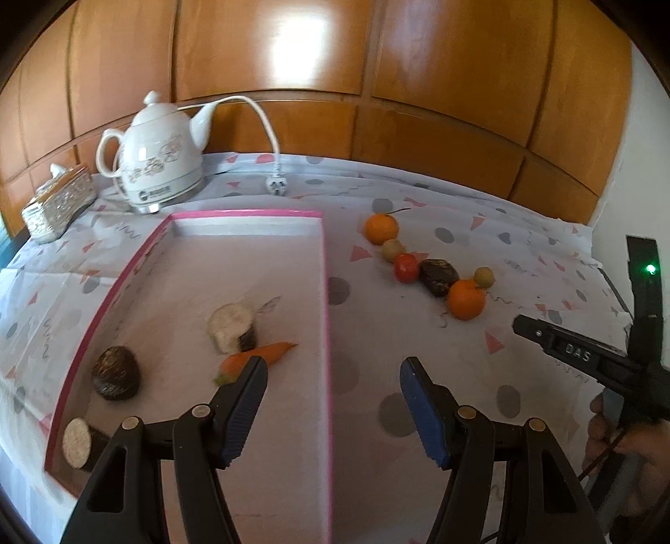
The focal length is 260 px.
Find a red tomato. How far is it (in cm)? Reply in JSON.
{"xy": [405, 265], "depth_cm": 24.0}
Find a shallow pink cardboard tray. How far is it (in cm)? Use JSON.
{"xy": [201, 261], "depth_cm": 23.6}
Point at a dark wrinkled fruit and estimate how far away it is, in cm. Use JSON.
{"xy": [438, 274], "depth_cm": 23.8}
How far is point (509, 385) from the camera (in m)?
0.173
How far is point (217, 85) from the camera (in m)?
0.327
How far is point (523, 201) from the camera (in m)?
0.471
